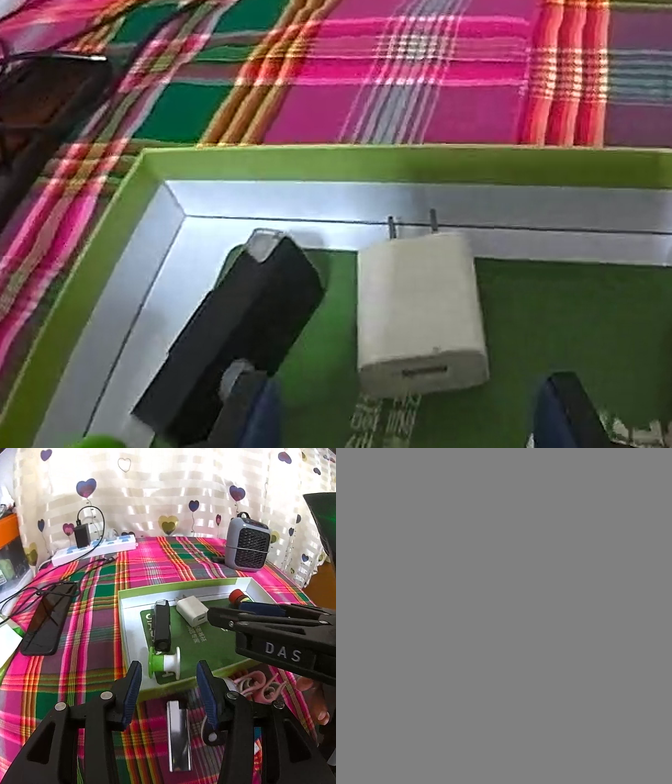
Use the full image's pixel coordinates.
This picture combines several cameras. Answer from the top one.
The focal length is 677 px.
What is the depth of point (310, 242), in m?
0.219
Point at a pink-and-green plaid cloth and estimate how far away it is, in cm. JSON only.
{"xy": [627, 11], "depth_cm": 27.4}
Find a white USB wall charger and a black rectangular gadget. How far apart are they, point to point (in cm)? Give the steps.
White USB wall charger: at (421, 321), depth ≈ 16.9 cm
Black rectangular gadget: at (232, 341), depth ≈ 17.1 cm
Offset across the image ≈ 5.0 cm
Depth offset = 17.1 - 16.9 = 0.2 cm
Distance = √(offset across the image² + depth offset²) = √(5.0² + 0.2²) = 5.0 cm
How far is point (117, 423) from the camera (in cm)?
18.8
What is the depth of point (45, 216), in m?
0.261
